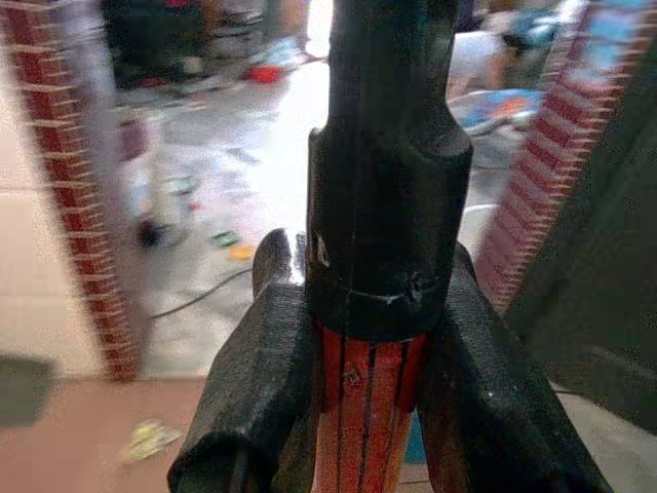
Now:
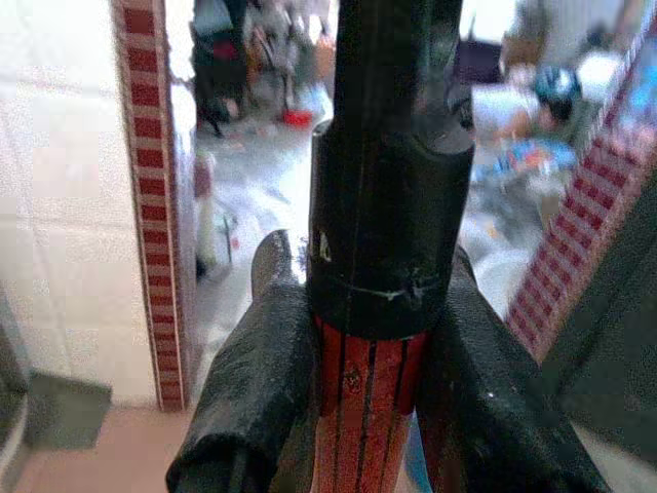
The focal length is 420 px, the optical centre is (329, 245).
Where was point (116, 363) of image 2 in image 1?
[52, 336]
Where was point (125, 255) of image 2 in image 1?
[37, 219]
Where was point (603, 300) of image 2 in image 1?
[565, 246]
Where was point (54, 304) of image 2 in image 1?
out of view
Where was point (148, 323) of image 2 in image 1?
[81, 294]
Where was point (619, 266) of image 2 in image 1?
[581, 209]
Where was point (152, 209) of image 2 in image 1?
[56, 165]
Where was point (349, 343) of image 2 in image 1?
on the gripper
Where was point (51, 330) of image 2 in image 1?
out of view
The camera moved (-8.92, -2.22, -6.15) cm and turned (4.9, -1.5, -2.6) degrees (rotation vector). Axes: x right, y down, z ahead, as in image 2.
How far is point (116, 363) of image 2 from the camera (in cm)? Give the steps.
In image 1: (52, 336)
Lens distortion: small
With the camera's turn undone = (52, 336) rotated by (-4.9, 1.5, 2.6) degrees = (57, 360)
Parallax in x = 57 - 116 = -59 px
Pixels from centre = 57 - 329 = -272 px
Depth = (focal length * move right - pixels from centre * move ahead) / parallax = (420 * (-8.92) - (-272) * (-6.15)) / (-59) = (-3746.4 - 1672.8) / (-59) = -5419.2 / (-59) = 91.9 cm
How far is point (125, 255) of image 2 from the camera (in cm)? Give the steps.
In image 1: (37, 219)
Lens distortion: small
With the camera's turn undone = (37, 219) rotated by (-4.9, 1.5, 2.6) degrees = (54, 242)
Parallax in x = 54 - 125 = -71 px
Pixels from centre = 54 - 329 = -275 px
Depth = (focal length * move right - pixels from centre * move ahead) / parallax = (420 * (-8.92) - (-275) * (-6.15)) / (-71) = (-3746.4 - 1691.25) / (-71) = -5437.65 / (-71) = 76.6 cm
